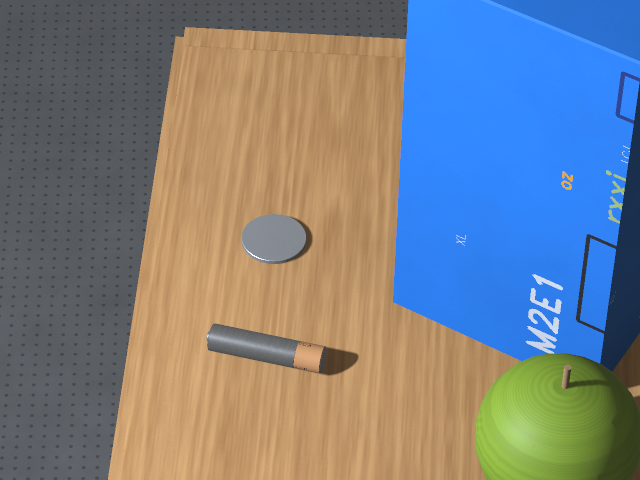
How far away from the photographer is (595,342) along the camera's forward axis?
95.9cm

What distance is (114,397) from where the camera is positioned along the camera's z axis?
2567mm

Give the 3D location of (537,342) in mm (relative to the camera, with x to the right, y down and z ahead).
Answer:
(81, 38, 977)

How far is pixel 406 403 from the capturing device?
97.5cm

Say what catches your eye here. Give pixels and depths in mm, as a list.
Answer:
- battery (266, 348): 981 mm

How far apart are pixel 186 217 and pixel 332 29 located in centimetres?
191.8

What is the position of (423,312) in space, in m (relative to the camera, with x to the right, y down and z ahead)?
(0.040, 0.028, 1.003)

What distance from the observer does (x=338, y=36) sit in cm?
111.4

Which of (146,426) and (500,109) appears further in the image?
(146,426)

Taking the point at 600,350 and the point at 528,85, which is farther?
the point at 600,350

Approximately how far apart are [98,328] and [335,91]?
5.124ft

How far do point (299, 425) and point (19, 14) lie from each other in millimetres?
2039

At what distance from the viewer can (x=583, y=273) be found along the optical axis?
3.078ft

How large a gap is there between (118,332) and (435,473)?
5.548ft

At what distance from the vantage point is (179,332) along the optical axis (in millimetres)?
998

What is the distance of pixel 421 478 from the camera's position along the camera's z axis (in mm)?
951

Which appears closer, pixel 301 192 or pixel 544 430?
pixel 544 430

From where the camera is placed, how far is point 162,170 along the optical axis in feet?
3.471
